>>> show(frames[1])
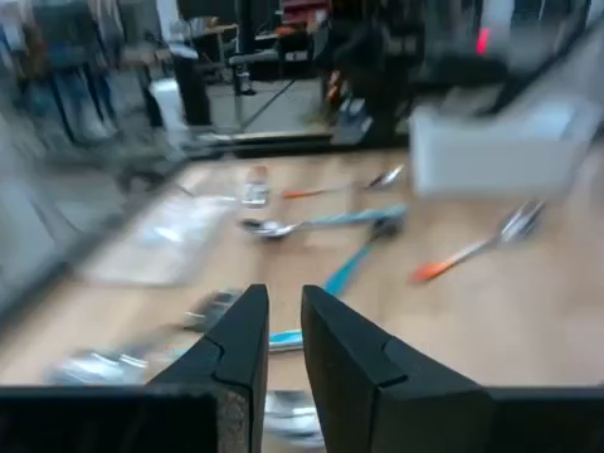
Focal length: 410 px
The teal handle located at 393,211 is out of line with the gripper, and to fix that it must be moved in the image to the left.
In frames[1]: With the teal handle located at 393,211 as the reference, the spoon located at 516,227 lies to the right in the picture.
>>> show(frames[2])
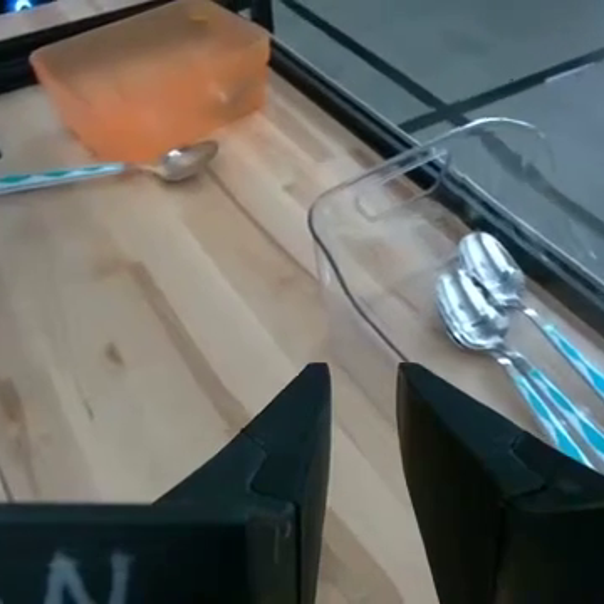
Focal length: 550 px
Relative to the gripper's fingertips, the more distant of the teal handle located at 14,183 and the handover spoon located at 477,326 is the teal handle.
